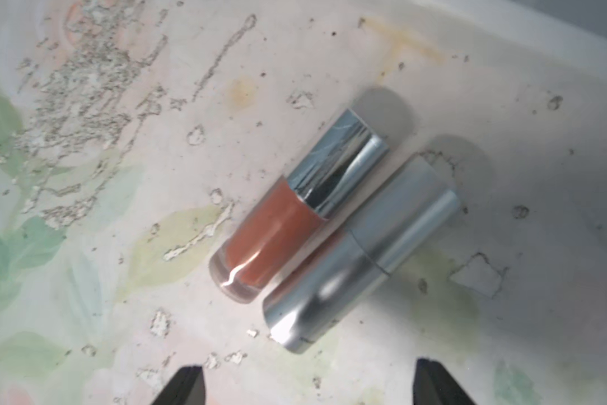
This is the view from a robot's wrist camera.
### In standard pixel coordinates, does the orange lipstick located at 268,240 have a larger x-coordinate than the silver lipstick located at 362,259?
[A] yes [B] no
B

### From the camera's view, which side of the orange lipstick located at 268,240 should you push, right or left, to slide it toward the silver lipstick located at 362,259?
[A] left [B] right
A

